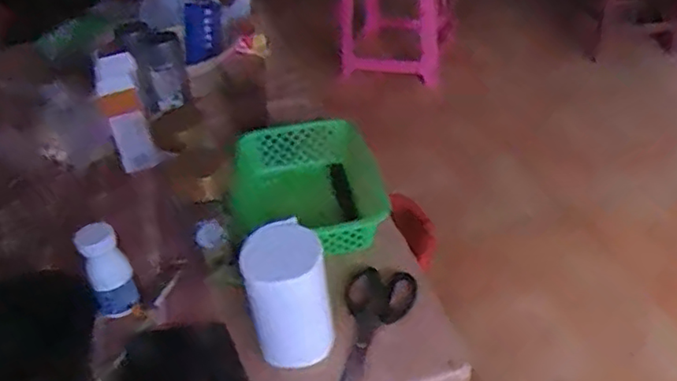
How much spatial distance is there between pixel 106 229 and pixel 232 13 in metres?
0.716

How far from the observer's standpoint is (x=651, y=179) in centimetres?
141.1

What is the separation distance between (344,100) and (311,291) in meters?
1.325

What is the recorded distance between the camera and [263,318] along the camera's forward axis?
23.20 inches

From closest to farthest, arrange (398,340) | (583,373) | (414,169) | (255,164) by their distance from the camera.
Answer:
(398,340), (255,164), (583,373), (414,169)

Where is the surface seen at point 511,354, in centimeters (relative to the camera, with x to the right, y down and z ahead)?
(32.3, 30.4, 115.0)

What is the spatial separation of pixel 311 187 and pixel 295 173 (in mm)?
32

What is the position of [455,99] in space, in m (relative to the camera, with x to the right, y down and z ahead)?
(0.394, -0.308, 2.043)

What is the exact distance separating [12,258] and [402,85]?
1.491 metres

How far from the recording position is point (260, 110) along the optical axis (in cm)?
107.2

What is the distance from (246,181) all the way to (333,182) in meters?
0.129

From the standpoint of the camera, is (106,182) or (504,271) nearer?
(106,182)

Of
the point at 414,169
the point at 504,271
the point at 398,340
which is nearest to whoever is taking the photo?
the point at 398,340

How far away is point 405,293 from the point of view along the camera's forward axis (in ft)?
2.308

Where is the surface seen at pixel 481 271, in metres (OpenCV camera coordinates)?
(0.294, 0.165, 1.257)

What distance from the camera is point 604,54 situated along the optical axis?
1.932 metres

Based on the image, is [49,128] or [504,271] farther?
[504,271]

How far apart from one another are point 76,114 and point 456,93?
4.625ft

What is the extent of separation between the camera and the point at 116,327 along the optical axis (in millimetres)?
683

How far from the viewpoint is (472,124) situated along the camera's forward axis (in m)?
2.046

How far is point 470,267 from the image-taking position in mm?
1257

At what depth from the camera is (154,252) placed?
80.1cm

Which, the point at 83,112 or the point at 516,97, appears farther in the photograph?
the point at 516,97
